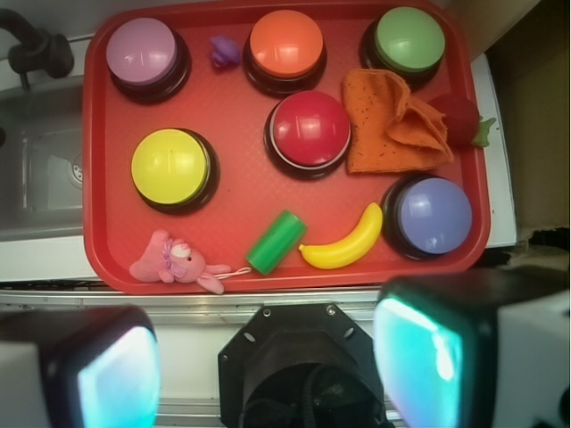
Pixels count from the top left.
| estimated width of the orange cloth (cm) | 8.4 |
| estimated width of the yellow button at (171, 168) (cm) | 6.9 |
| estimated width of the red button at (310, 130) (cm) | 7.4 |
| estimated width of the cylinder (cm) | 2.7 |
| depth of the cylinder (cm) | 27.1 |
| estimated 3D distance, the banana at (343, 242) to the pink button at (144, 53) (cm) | 26.3 |
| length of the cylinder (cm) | 6.1 |
